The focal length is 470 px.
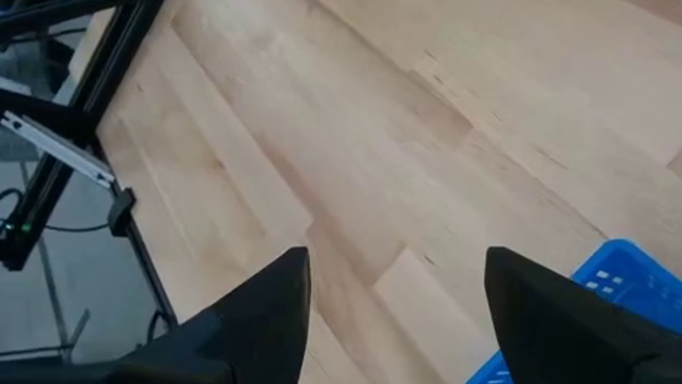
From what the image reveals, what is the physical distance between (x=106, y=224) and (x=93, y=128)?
147mm

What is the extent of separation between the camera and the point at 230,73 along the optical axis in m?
0.502

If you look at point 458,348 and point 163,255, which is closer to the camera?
point 458,348

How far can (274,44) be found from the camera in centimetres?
46.4

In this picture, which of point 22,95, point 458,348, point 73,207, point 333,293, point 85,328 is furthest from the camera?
point 85,328

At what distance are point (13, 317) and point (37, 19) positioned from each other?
2.838 meters

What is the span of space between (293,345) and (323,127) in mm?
328

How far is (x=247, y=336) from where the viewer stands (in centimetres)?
6.6

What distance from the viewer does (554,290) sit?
80mm

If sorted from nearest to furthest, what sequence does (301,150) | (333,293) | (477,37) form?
(477,37) < (333,293) < (301,150)

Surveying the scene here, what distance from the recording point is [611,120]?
0.263 metres

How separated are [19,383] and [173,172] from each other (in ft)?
1.746

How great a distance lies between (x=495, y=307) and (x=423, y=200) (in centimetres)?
23.3

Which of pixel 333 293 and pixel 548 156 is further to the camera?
pixel 333 293

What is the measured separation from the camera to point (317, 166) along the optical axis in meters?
0.401

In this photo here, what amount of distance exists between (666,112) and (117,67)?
641 mm

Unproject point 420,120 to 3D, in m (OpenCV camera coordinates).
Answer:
(0.059, -0.053, 0.344)

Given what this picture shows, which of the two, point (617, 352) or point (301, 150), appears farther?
point (301, 150)

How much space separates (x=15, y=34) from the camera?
0.561 m

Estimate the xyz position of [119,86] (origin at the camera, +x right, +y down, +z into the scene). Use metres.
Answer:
(-0.307, -0.147, 0.663)

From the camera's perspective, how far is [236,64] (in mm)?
499

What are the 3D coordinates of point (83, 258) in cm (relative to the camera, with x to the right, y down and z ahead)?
(-127.9, 32.8, 239.3)

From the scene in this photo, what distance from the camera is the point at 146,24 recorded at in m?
0.630
